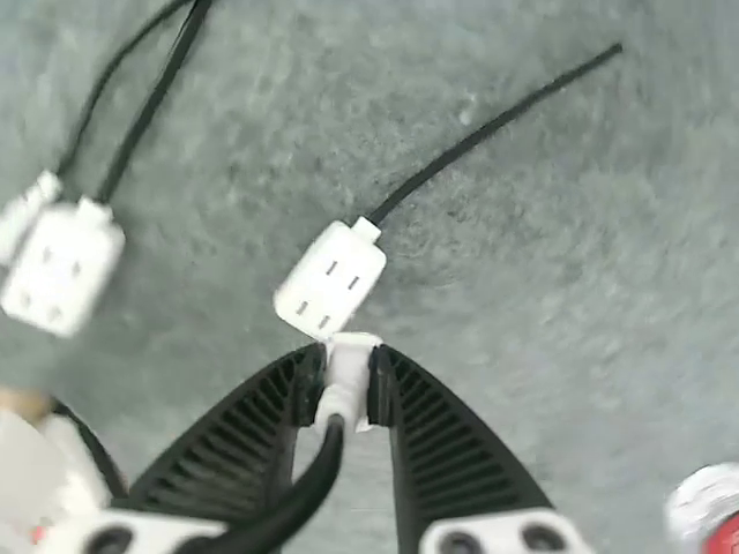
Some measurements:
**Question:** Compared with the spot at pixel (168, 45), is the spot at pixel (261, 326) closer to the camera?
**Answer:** no

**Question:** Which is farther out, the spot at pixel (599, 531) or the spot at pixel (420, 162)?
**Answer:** the spot at pixel (599, 531)

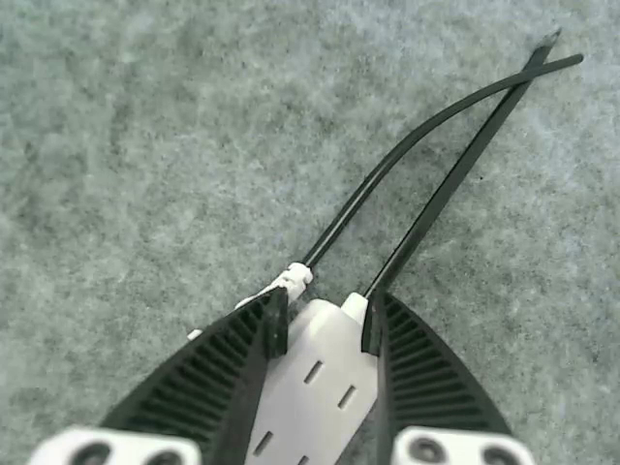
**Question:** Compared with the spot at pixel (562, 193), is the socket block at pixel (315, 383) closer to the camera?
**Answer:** yes

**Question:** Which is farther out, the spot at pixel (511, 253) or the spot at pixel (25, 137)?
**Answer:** the spot at pixel (511, 253)

